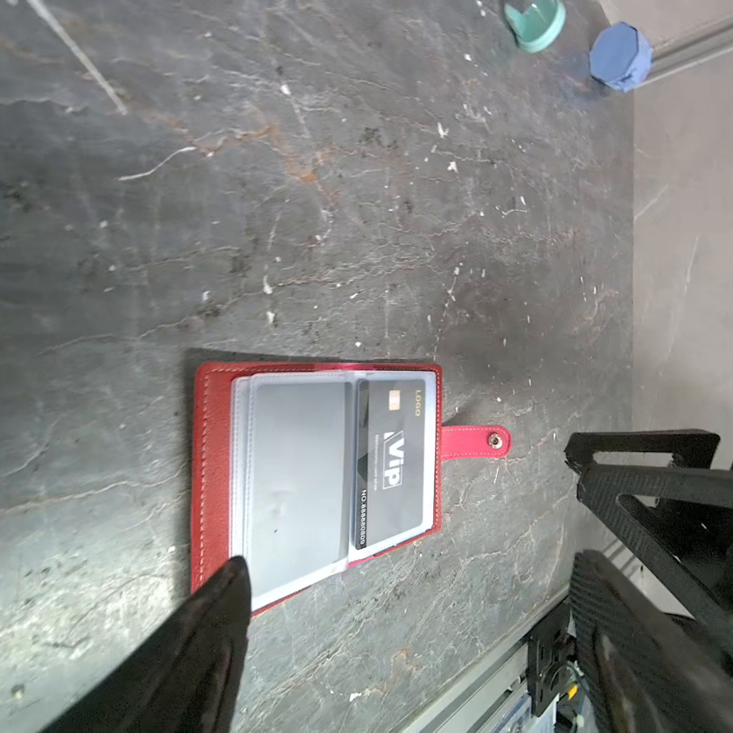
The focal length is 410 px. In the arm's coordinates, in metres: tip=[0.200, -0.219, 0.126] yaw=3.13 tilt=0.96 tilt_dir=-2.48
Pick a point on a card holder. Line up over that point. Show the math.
Card holder: at (211, 469)
Going straight down, the gripper lands at: (208, 496)
Offset right in the image ≈ 0.001 m
Offset up in the image ≈ 0.010 m
Image right, in the arm's axes = (cos(yaw), sin(yaw)) = (cos(3.13), sin(3.13)) = (-1.000, 0.012)
Image up, in the arm's axes = (-sin(yaw), cos(yaw)) = (-0.012, -1.000)
Move = offset right × image right + offset up × image up = 0.001 × (-1.000, 0.012) + 0.010 × (-0.012, -1.000) = (-0.001, -0.010) m
Target = tip + move = (0.200, -0.219) + (-0.001, -0.010) = (0.199, -0.229) m
Length of the move = √((-0.001)² + (-0.010)²) = 0.010 m
Lined up before moving (within 0.02 m)? 0.010 < 0.02, so yes
